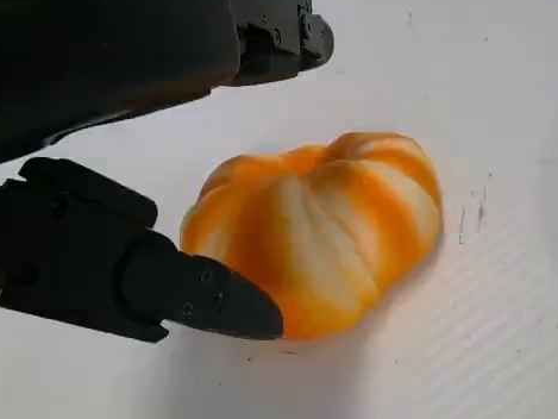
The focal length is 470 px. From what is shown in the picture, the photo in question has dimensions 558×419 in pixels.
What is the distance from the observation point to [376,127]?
26.5cm

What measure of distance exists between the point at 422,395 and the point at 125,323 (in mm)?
113

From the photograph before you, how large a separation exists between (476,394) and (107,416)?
0.15m

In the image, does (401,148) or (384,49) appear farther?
(384,49)

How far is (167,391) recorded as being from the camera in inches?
7.81

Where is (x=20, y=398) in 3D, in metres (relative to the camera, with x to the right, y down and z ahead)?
(-0.126, 0.093, 0.221)

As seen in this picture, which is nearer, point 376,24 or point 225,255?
point 225,255

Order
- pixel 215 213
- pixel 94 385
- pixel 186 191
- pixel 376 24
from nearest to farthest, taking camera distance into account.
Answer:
pixel 215 213 < pixel 94 385 < pixel 186 191 < pixel 376 24

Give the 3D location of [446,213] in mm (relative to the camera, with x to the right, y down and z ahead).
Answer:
(73, 2, 211)

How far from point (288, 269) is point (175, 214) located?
0.13 meters

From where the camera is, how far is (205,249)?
0.594 feet

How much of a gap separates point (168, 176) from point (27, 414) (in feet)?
0.51

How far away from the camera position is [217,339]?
0.680 ft

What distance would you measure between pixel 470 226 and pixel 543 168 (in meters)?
0.04

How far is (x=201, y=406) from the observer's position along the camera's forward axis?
0.619 feet

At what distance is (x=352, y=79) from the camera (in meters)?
0.30

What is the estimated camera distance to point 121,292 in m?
0.10

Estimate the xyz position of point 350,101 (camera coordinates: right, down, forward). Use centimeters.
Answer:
(4.3, -6.6, 28.9)

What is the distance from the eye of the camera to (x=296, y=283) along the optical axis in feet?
0.53

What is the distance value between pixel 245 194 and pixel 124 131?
0.22m

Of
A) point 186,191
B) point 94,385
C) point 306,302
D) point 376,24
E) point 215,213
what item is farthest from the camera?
point 376,24

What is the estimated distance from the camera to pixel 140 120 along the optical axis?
0.37 metres

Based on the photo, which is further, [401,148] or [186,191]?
[186,191]
